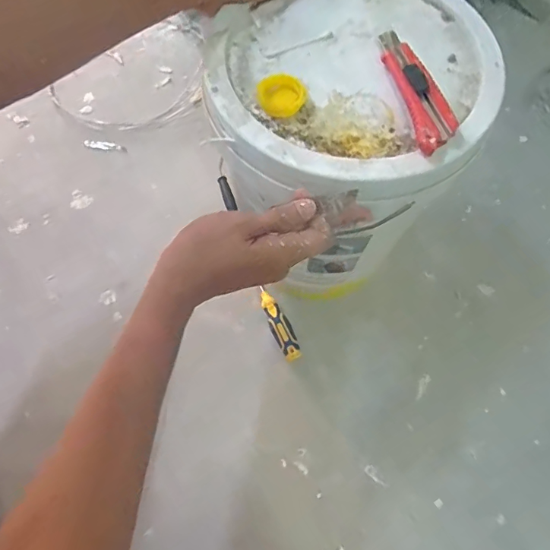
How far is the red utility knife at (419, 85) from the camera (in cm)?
39.7
